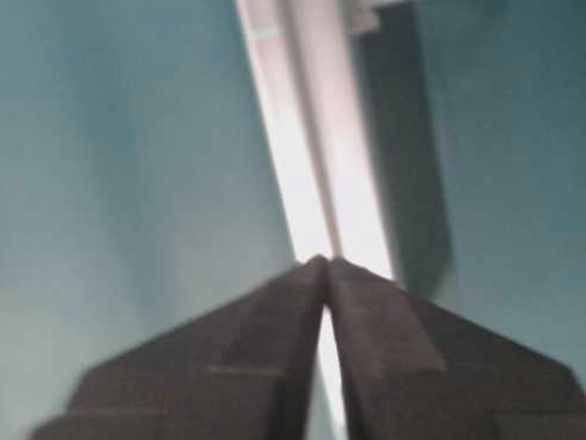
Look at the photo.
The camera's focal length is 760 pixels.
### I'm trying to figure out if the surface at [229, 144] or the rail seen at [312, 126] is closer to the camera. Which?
rail seen at [312, 126]

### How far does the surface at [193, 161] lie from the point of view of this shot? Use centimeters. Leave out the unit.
29.6

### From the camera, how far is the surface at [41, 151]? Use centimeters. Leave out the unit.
30.2

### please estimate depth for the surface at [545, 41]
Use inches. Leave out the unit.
10.5

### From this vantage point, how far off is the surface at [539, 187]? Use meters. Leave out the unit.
0.283

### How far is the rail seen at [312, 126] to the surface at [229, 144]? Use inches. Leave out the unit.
2.7

